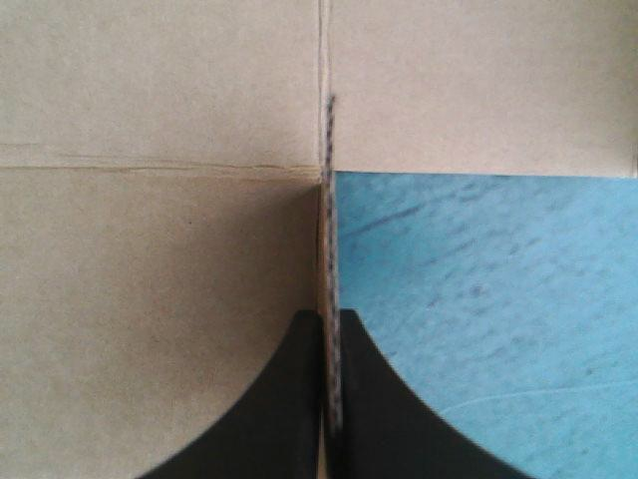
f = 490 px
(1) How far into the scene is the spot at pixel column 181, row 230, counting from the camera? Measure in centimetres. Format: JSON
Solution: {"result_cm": 16.6}
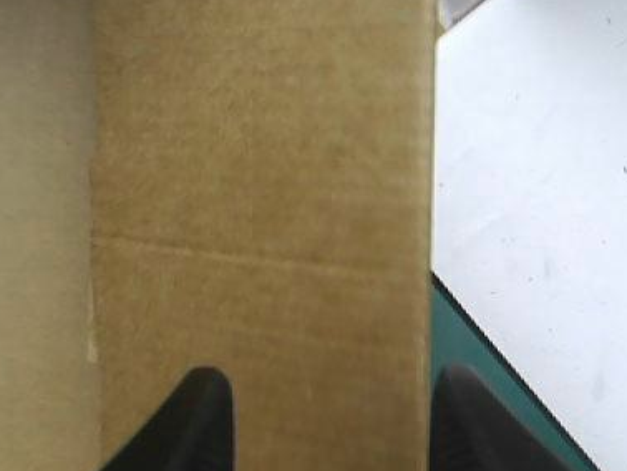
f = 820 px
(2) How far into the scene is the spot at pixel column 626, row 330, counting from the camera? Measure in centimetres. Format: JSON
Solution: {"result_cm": 37.5}
